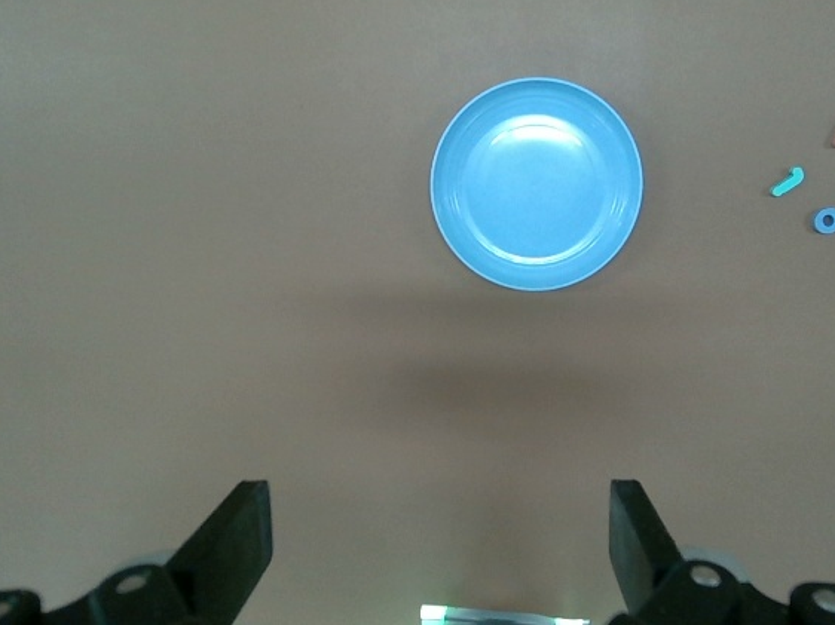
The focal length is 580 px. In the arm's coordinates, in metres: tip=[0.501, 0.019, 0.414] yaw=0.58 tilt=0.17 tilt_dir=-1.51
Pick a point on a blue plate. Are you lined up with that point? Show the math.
Blue plate: pixel (537, 183)
Going straight down, the gripper lands at: (503, 240)
Offset right in the picture: about 0.033 m
Offset up in the picture: about 0.055 m
Picture right, in the arm's axes = (cos(yaw), sin(yaw)) = (cos(0.58), sin(0.58)) = (0.836, 0.548)
Picture up, in the arm's axes = (-sin(yaw), cos(yaw)) = (-0.548, 0.836)
Move = offset right * picture right + offset up * picture up = 0.033 * (0.836, 0.548) + 0.055 * (-0.548, 0.836) = (-0.003, 0.064) m
Target = tip + move = (0.501, 0.019) + (-0.003, 0.064) = (0.498, 0.083) m
Length of the move = sqrt((-0.003)^2 + 0.064^2) = 0.064 m
Lined up (within 0.02 m)? 0.064 >= 0.02, so no
